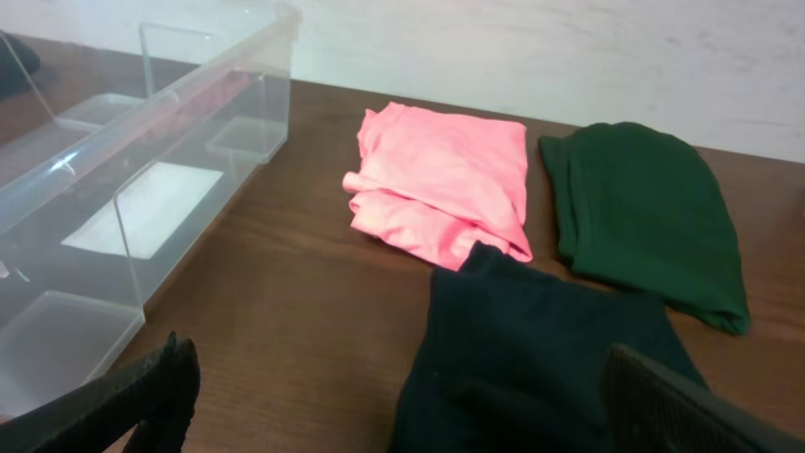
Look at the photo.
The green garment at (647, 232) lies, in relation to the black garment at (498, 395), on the right side of it in the image.
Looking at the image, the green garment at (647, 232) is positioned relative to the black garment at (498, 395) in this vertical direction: up.
